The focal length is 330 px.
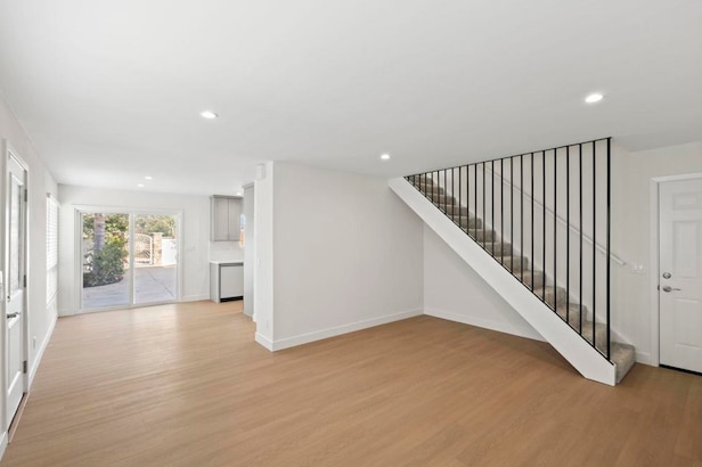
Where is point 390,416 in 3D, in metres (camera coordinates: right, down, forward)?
(0.33, 1.51, 2.68)

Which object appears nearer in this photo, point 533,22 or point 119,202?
point 533,22

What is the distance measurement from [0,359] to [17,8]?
2.26 meters

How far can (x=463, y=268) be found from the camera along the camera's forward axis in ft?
18.1

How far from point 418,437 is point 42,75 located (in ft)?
11.5

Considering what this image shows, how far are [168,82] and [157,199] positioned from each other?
590 centimetres

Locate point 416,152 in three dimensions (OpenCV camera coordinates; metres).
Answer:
(0.78, -0.96, 3.86)

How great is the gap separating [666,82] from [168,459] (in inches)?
162

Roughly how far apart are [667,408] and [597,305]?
4.97 ft

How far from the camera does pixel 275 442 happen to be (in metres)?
2.36

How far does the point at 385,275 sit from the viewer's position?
5594mm

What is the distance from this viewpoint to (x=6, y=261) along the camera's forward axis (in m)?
2.42

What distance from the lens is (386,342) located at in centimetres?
456

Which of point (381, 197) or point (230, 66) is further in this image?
point (381, 197)

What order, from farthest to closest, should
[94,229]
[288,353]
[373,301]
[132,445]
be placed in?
1. [94,229]
2. [373,301]
3. [288,353]
4. [132,445]

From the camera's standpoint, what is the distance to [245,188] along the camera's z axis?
608cm

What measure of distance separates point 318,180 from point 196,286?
472cm

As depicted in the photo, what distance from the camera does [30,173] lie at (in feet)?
11.2

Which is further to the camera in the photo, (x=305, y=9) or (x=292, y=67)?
(x=292, y=67)

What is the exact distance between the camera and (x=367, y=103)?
2.47 metres

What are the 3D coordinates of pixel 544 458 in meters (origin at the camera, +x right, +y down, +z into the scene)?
(1.29, 1.50, 2.15)

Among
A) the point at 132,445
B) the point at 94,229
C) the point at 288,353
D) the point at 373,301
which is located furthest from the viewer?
the point at 94,229

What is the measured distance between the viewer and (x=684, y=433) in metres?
2.38
